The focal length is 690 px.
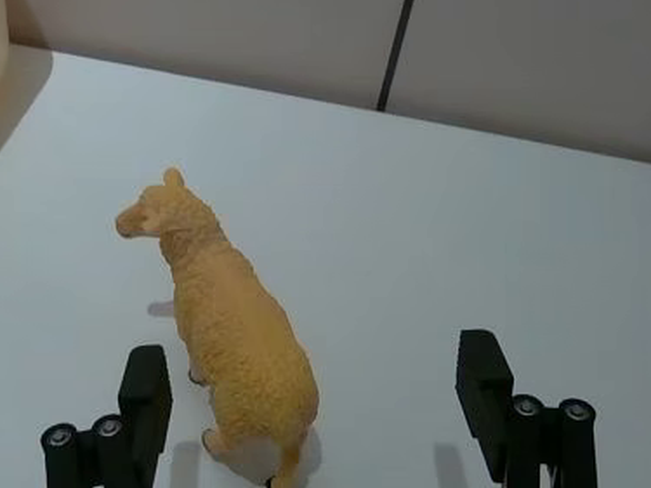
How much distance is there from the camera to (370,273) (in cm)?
27.7

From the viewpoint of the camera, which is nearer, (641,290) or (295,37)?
(641,290)

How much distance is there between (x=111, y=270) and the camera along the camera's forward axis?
0.839 feet

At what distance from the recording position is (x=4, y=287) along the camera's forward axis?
0.243 meters

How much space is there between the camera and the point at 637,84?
31.0 cm

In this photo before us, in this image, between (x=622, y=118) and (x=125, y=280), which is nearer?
(x=125, y=280)

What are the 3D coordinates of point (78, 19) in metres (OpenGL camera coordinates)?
(-0.122, 0.111, -0.328)

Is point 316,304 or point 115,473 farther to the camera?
point 316,304

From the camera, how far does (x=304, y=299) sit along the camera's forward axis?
26.4 cm

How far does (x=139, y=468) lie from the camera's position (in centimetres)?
14.5

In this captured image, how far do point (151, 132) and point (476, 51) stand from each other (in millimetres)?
152

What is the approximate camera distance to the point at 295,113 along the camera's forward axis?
0.325 m

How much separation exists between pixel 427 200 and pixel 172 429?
14.9 cm

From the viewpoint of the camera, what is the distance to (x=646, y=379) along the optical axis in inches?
10.39

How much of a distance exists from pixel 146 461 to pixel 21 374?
0.322 feet

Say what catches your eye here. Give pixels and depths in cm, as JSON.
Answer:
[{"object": "yellow lamb toy", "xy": [235, 339], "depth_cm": 18.2}]

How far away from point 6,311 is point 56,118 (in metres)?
0.103

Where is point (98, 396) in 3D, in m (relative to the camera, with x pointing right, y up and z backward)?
(-0.075, -0.050, -0.224)
